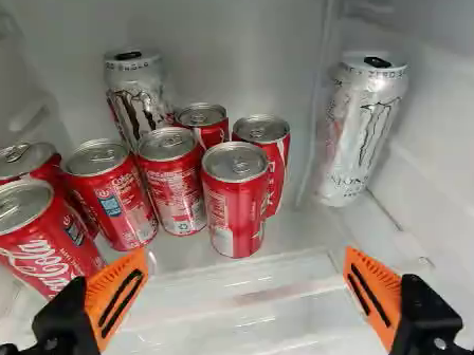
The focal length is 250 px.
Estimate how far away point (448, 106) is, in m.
0.202
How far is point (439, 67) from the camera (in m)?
0.202
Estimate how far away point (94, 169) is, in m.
0.200
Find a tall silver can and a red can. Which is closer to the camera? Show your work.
Tall silver can: at (137, 98), depth ≈ 24.2 cm
Red can: at (236, 204), depth ≈ 19.9 cm
Comparison: 19.9 < 24.2
Closer to the camera: red can
